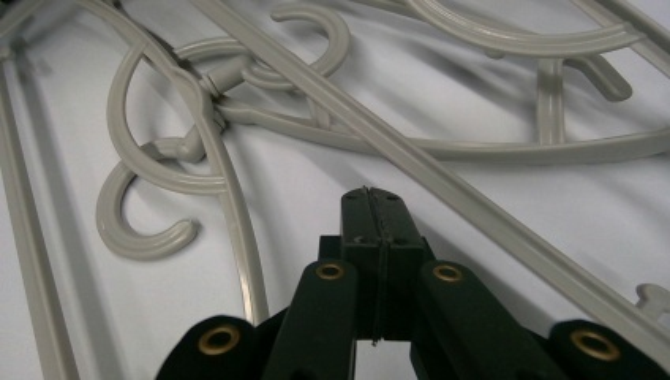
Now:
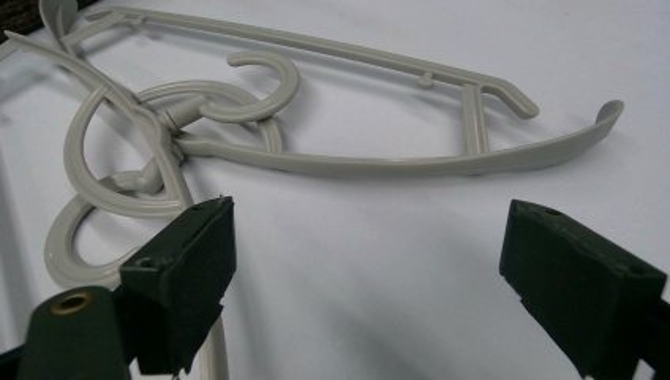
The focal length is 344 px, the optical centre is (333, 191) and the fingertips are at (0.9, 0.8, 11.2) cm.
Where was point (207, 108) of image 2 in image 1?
[251, 73]
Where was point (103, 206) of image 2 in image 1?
[148, 178]
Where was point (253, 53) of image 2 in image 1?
[298, 5]
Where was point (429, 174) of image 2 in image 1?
[490, 162]
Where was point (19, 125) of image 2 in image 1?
[60, 76]
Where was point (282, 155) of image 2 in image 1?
[329, 131]
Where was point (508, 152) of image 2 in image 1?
[588, 145]
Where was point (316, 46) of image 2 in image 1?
[369, 0]
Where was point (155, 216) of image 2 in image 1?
[200, 193]
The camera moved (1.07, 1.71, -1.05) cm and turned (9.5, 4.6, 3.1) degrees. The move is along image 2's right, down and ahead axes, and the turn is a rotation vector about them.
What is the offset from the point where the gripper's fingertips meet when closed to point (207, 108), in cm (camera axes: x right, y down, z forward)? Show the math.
In image 1: (251, 73)
Lens distortion: small
With the camera's turn undone = (251, 73) rotated by (-9.5, -4.6, -3.1) degrees = (220, 137)
Shift in y = 137 - 108 = 29 px
Pixels from centre = 137 - 191 = -54 px
Depth = (focal length * move down - pixels from centre * move ahead) / shift = (344 * 1.71 - (-54) * (-1.05)) / 29 = (588.24 - 56.7) / 29 = 531.54 / 29 = 18.3 cm
Right of the camera = (x - centre x) * depth / focal length = (207 - 333) * 18.3 / 344 = -6.7 cm
Down from the camera = (y - centre y) * depth / focal length = (108 - 191) * 18.3 / 344 = -4.4 cm
From the fingertips = (right, down, depth) - fingertips = (-6.7, -4.4, 18.3) - (0.9, 0.8, 11.2) = (-7.6, -5.2, 7.1) cm
Would closing now pinch that exact spot? no
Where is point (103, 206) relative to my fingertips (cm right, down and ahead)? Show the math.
In image 1: (148, 178)
Lens distortion: small
With the camera's turn undone = (148, 178) rotated by (-9.5, -4.6, -3.1) degrees = (110, 248)
Shift in y = 248 - 206 = 42 px
Pixels from centre = 248 - 191 = 57 px
Depth = (focal length * move down - pixels from centre * move ahead) / shift = (344 * 1.71 - 57 * (-1.05)) / 42 = (588.24 - (-59.85)) / 42 = 648.09 / 42 = 15.4 cm
Right of the camera = (x - centre x) * depth / focal length = (103 - 333) * 15.4 / 344 = -10.3 cm
Down from the camera = (y - centre y) * depth / focal length = (206 - 191) * 15.4 / 344 = 0.7 cm
From the fingertips = (right, down, depth) - fingertips = (-10.3, 0.7, 15.4) - (0.9, 0.8, 11.2) = (-11.2, -0.1, 4.2) cm
Would closing now pinch that exact spot? no
